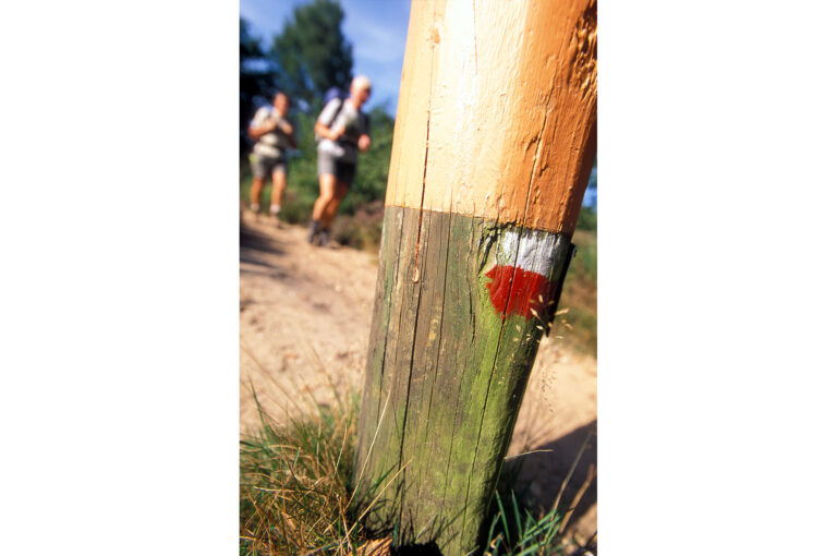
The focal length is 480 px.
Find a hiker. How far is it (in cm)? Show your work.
Location: (339, 154)
Endpoints: (317, 243), (359, 75)
Size in pixels = √((359 - 317)² + (243 - 75)²) = 173 px
Physical size ≈ 170.0 cm
Depth = focal length × physical size / size in pixels = 480 × 170.0 / 173 = 471.7 cm
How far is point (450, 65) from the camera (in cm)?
126.6
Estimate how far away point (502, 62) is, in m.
1.237
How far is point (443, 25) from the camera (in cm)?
126.6
